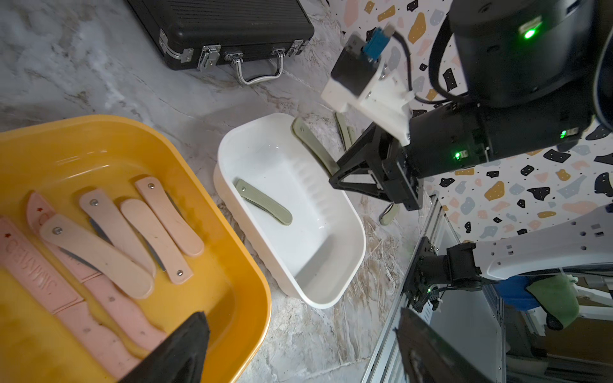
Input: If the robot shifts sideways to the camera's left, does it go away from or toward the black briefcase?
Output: toward
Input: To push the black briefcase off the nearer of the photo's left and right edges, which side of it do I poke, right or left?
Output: right
